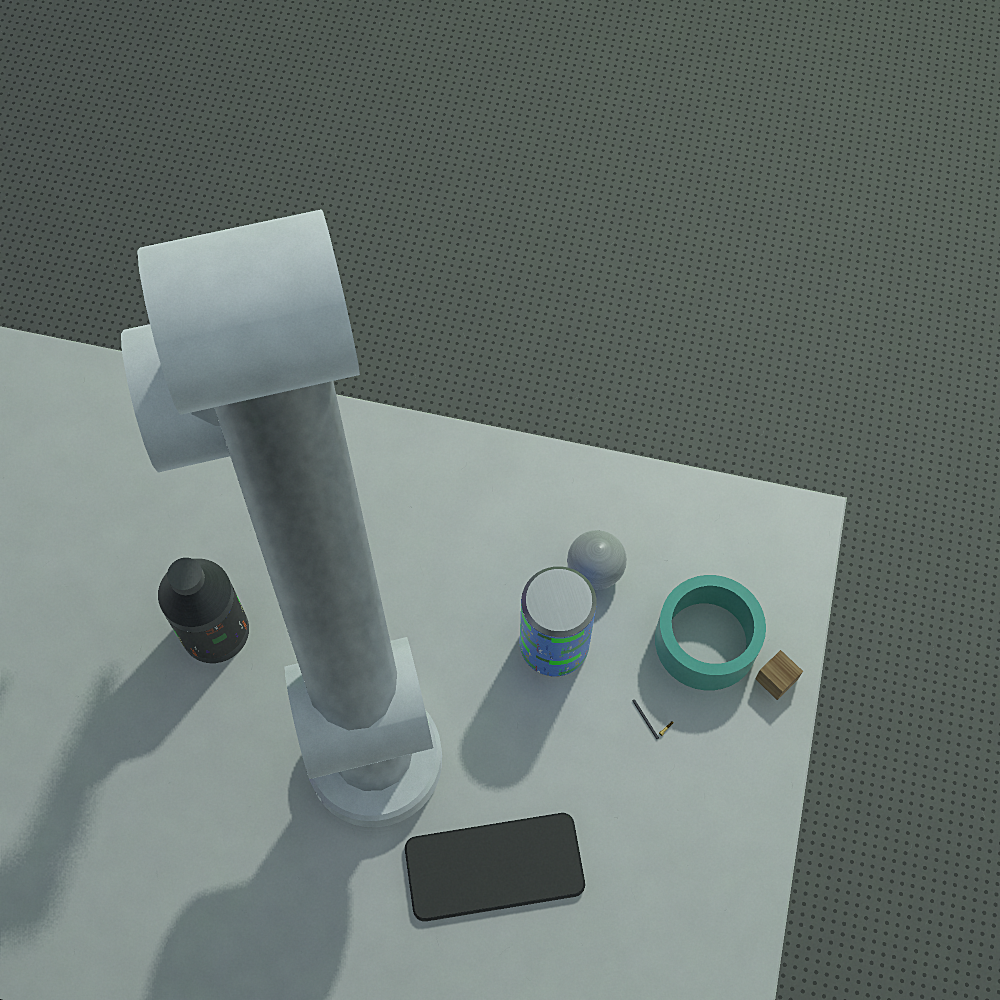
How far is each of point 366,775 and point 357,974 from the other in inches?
7.00

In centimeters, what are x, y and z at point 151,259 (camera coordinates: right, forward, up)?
(-18.4, 77.9, 12.7)

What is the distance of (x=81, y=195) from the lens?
263.7 centimetres

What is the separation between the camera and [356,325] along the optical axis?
99.50 inches

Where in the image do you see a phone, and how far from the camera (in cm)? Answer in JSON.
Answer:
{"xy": [494, 867], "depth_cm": 130.7}

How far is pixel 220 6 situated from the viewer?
2815 mm

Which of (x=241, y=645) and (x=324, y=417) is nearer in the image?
(x=324, y=417)

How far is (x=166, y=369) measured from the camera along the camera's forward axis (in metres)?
0.77

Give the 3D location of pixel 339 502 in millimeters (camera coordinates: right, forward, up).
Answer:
(-101, 927, -2)

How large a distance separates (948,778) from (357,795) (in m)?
1.21

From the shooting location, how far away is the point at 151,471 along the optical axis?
147.4 centimetres

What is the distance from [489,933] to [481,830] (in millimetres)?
89

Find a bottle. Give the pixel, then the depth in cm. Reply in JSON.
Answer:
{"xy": [203, 609], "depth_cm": 129.1}

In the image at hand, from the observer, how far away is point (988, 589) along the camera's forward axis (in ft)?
7.65

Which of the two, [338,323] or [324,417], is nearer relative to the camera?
[338,323]

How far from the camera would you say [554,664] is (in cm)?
134.9

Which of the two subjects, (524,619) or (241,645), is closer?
(524,619)

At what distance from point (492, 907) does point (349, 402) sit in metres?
0.53

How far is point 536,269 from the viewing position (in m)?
2.57
